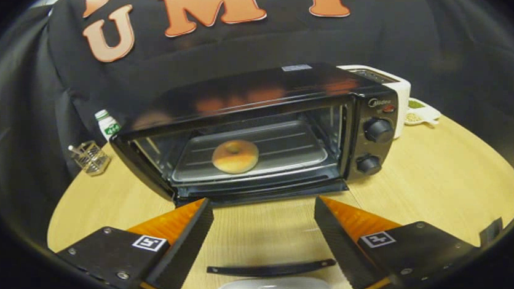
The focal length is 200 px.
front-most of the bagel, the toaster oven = The bagel.
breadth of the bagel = 69 millimeters.
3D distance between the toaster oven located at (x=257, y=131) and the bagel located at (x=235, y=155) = 123 millimeters.
